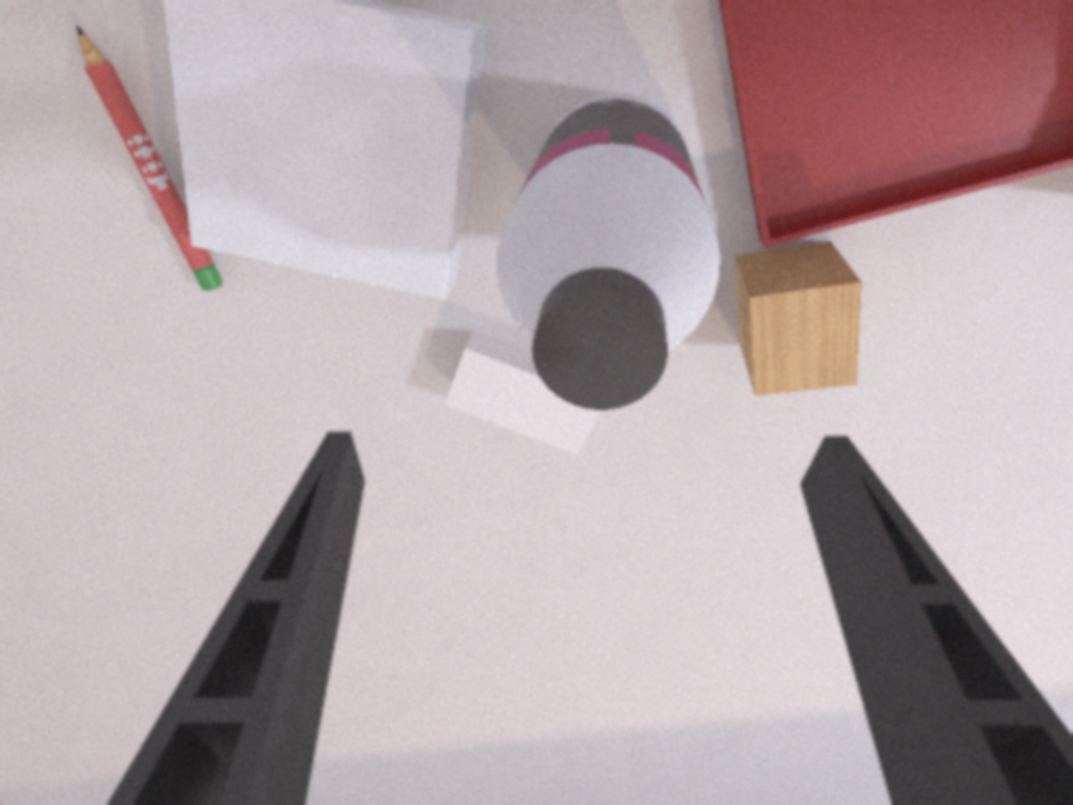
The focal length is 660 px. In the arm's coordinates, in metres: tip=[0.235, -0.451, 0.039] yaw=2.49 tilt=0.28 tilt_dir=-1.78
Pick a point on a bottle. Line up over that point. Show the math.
Bottle: at (608, 235)
Going straight down, the gripper lands at: (595, 349)
Offset right in the picture ≈ 0.001 m
Offset up in the picture ≈ 0.017 m
Picture right, in the arm's axes = (cos(yaw), sin(yaw)) = (cos(2.49), sin(2.49)) = (-0.795, 0.606)
Picture up, in the arm's axes = (-sin(yaw), cos(yaw)) = (-0.606, -0.795)
Move = offset right × picture right + offset up × picture up = 0.001 × (-0.795, 0.606) + 0.017 × (-0.606, -0.795) = (-0.011, -0.013) m
Target = tip + move = (0.235, -0.451) + (-0.011, -0.013) = (0.224, -0.464) m
Distance to move = √((-0.011)² + (-0.013)²) = 0.017 m
Lined up to begin with (within 0.02 m)? 0.017 < 0.02, so yes
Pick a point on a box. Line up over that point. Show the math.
Box: at (327, 135)
Going straight down, the gripper lands at: (595, 349)
Offset right in the picture ≈ -0.109 m
Offset up in the picture ≈ 0.016 m
Picture right, in the arm's axes = (cos(yaw), sin(yaw)) = (cos(2.49), sin(2.49)) = (-0.795, 0.606)
Picture up, in the arm's axes = (-sin(yaw), cos(yaw)) = (-0.606, -0.795)
Move = offset right × picture right + offset up × picture up = -0.109 × (-0.795, 0.606) + 0.016 × (-0.606, -0.795) = (0.077, -0.079) m
Target = tip + move = (0.235, -0.451) + (0.077, -0.079) = (0.312, -0.530) m
Distance to move = √(0.077² + (-0.079)²) = 0.110 m
Lined up to begin with (within 0.02 m)? 0.110 ≥ 0.02, so no
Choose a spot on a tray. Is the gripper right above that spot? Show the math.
Tray: at (893, 103)
Going straight down, the gripper lands at: (595, 349)
Offset right in the picture ≈ 0.103 m
Offset up in the picture ≈ 0.030 m
Picture right, in the arm's axes = (cos(yaw), sin(yaw)) = (cos(2.49), sin(2.49)) = (-0.795, 0.606)
Picture up, in the arm's axes = (-sin(yaw), cos(yaw)) = (-0.606, -0.795)
Move = offset right × picture right + offset up × picture up = 0.103 × (-0.795, 0.606) + 0.030 × (-0.606, -0.795) = (-0.100, 0.039) m
Target = tip + move = (0.235, -0.451) + (-0.100, 0.039) = (0.135, -0.412) m
Distance to move = √((-0.100)² + 0.039²) = 0.107 m
Lined up (within 0.02 m)? 0.107 ≥ 0.02, so no
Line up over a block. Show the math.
Block: at (799, 319)
Going straight down, the gripper lands at: (595, 349)
Offset right in the picture ≈ 0.076 m
Offset up in the picture ≈ -0.042 m, ignoring height (the point only appears above the landing spot because of the viewpoint)
Picture right, in the arm's axes = (cos(yaw), sin(yaw)) = (cos(2.49), sin(2.49)) = (-0.795, 0.606)
Picture up, in the arm's axes = (-sin(yaw), cos(yaw)) = (-0.606, -0.795)
Move = offset right × picture right + offset up × picture up = 0.076 × (-0.795, 0.606) + (-0.042) × (-0.606, -0.795) = (-0.035, 0.079) m
Target = tip + move = (0.235, -0.451) + (-0.035, 0.079) = (0.200, -0.372) m
Distance to move = √((-0.035)² + 0.079²) = 0.086 m
Lined up to begin with (within 0.02 m)? 0.086 ≥ 0.02, so no
